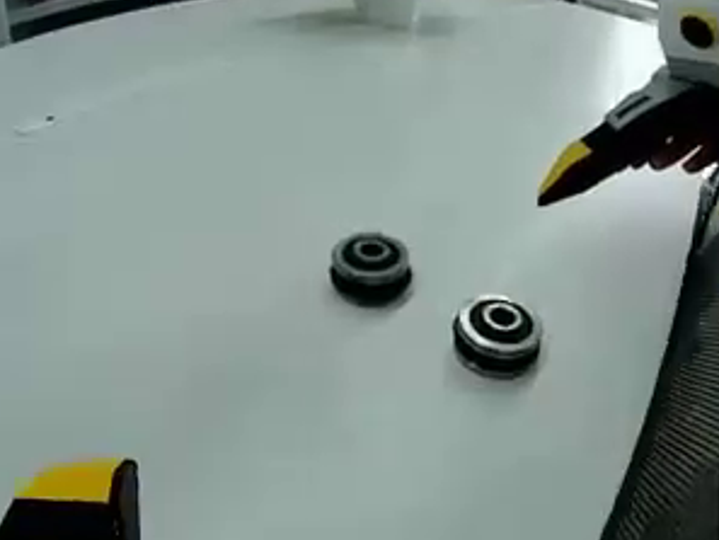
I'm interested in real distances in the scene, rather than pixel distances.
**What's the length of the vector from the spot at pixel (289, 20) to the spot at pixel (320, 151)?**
About 57.6 centimetres.

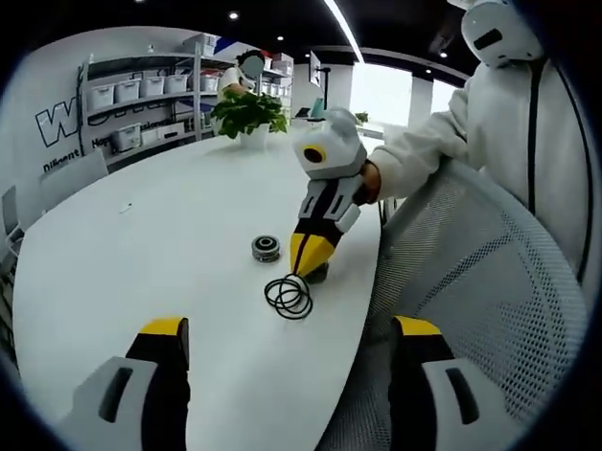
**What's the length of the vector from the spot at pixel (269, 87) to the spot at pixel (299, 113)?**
About 218.7 centimetres.

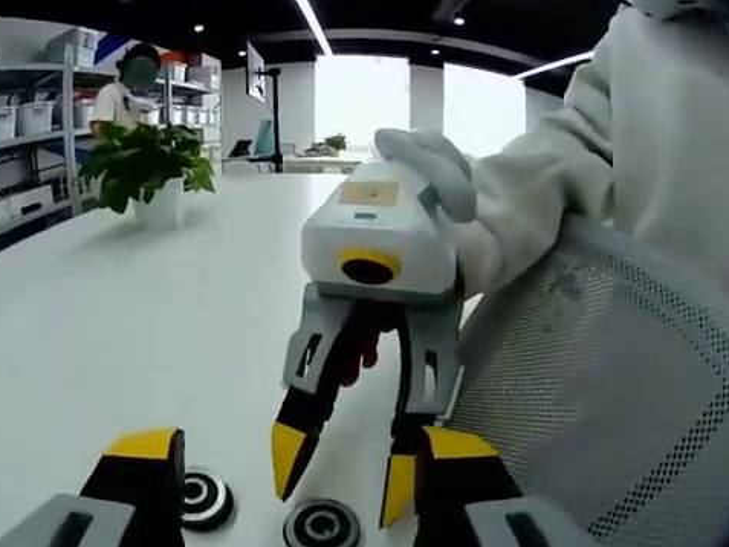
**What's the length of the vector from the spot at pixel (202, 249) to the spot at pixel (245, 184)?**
About 97.6 centimetres.

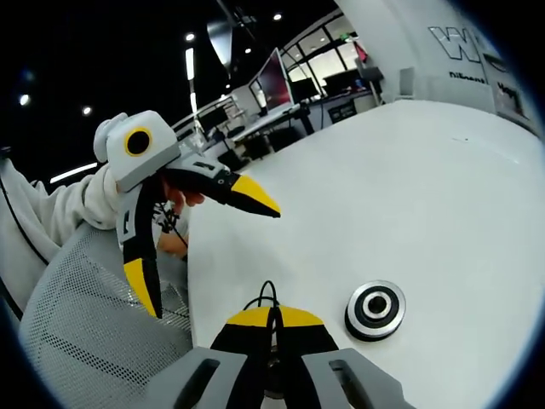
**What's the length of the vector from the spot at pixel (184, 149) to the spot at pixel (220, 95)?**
About 522.4 centimetres.

